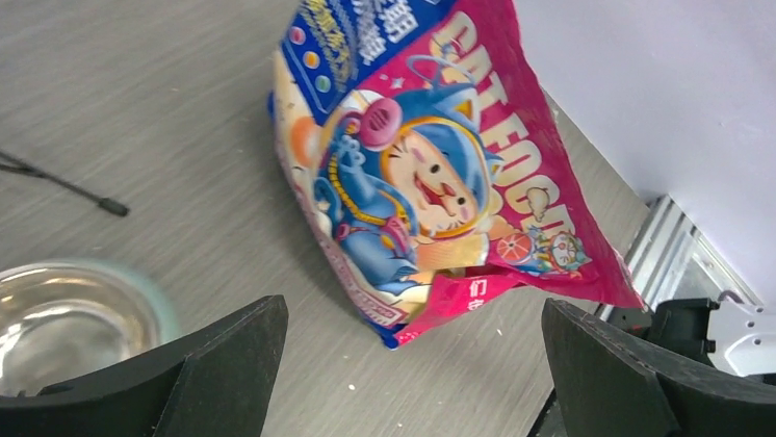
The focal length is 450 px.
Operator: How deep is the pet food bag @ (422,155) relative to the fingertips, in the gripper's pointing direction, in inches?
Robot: About 6 in, forward only.
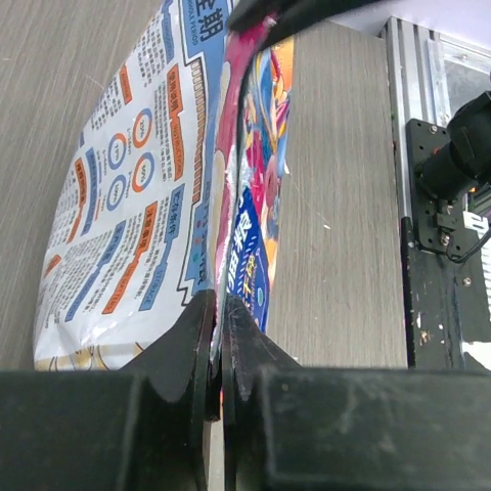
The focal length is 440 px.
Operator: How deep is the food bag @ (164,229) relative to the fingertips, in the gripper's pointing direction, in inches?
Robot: About 2 in, forward only.
